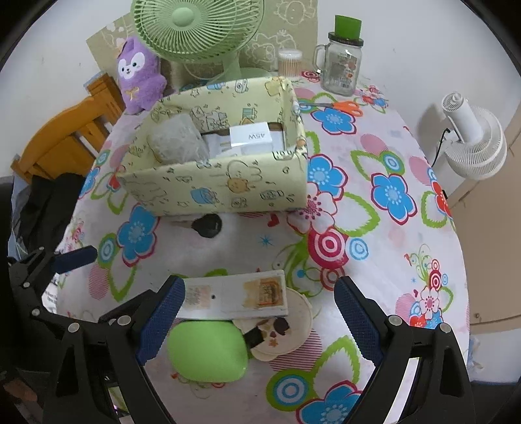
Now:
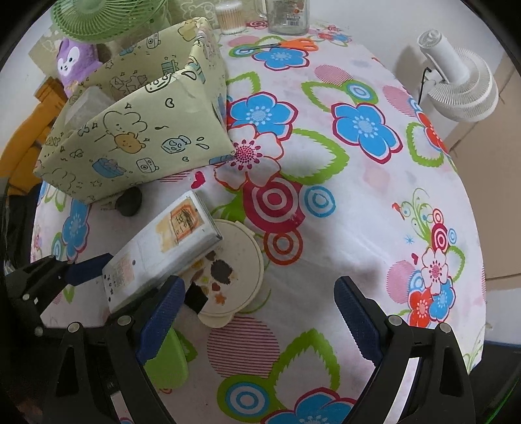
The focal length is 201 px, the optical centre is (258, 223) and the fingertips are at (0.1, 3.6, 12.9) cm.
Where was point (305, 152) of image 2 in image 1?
[351, 212]
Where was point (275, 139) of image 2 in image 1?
[331, 198]
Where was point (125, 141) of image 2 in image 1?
[236, 184]
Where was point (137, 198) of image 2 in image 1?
[217, 225]
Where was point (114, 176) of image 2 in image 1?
[204, 203]
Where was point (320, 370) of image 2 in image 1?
[347, 366]
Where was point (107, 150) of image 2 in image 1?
[215, 185]
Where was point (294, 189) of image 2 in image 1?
[343, 238]
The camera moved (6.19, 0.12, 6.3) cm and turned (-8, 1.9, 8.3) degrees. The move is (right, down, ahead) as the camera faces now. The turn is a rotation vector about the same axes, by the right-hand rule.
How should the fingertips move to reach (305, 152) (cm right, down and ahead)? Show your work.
In image 1: (351, 212)
Lens distortion: too large to triangulate
Depth ≈ 17.0 cm
Right of the camera ≈ 4.2 cm
Down from the camera ≈ -6.4 cm
From the fingertips = (right, down, depth) - fingertips = (4.2, -6.4, 17.0) - (0.1, 3.6, 12.9) = (4.1, -10.0, 4.1) cm
If I closed now, would that point be between the fingertips? no
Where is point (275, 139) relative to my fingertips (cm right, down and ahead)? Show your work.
In image 1: (331, 198)
Lens distortion: too large to triangulate
Depth ≈ 17.7 cm
Right of the camera ≈ 1.5 cm
Down from the camera ≈ -7.9 cm
From the fingertips = (right, down, depth) - fingertips = (1.5, -7.9, 17.7) - (0.1, 3.6, 12.9) = (1.4, -11.5, 4.8) cm
If I closed now, would that point be between the fingertips? no
